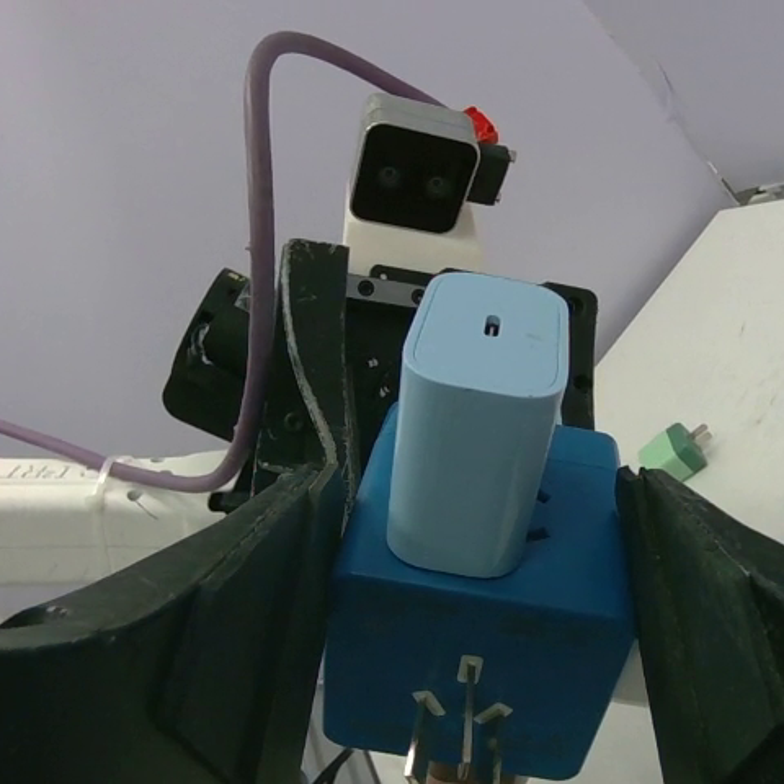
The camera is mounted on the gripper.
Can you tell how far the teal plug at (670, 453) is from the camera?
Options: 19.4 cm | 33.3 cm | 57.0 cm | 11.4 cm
57.0 cm
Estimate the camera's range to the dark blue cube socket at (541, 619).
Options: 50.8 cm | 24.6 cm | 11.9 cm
11.9 cm
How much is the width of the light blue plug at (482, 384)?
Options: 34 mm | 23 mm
23 mm
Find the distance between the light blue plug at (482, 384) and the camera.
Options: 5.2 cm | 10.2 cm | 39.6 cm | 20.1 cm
10.2 cm
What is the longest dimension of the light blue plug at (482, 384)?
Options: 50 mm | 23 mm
50 mm
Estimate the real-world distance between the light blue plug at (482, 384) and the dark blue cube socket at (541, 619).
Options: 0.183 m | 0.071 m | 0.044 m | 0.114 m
0.044 m
